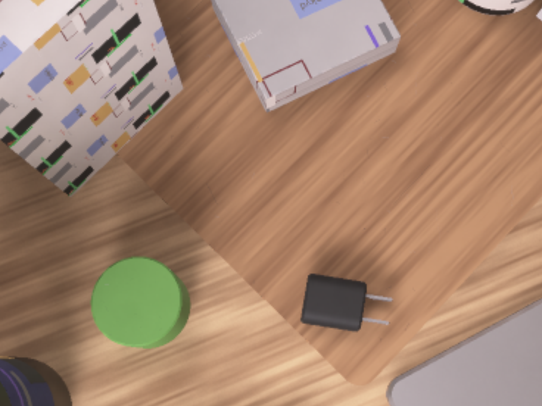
Q: Please estimate how far the cylinder @ x=140, y=303 lies from the plug @ x=336, y=303.
a) 6 centimeters
b) 10 centimeters
A: b
Q: Depth to the plug @ x=336, y=303, please.
a) 51 centimeters
b) 244 centimeters
c) 145 centimeters
d) 86 centimeters
A: a
Q: Quick one: depth of the cylinder @ x=140, y=303?
a) 48 centimeters
b) 5 centimeters
c) 23 centimeters
d) 11 centimeters
A: a
